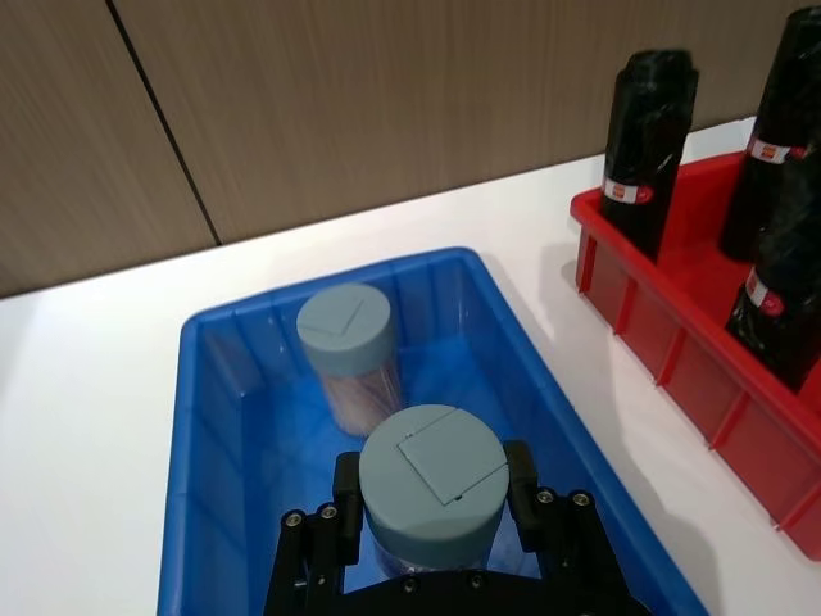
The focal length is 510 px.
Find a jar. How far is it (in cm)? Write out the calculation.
Pixel: (347, 330)
Edges: (317, 371), (395, 345)
Apparent size = √((395 - 317)² + (371 - 345)²) = 82 px
Actual size ≈ 4.1 cm
Depth = focal length · actual size / apparent size = 510 · 4.1 / 82 = 25.5 cm
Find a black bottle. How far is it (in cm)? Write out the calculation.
Pixel: (651, 116)
Edges: (607, 145), (680, 157)
Apparent size = √((680 - 607)² + (157 - 145)²) = 74 px
Actual size ≈ 4.1 cm
Depth = focal length · actual size / apparent size = 510 · 4.1 / 74 = 28.3 cm
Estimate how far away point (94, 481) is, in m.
0.301
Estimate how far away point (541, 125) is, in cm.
49.4
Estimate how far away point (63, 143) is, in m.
0.387
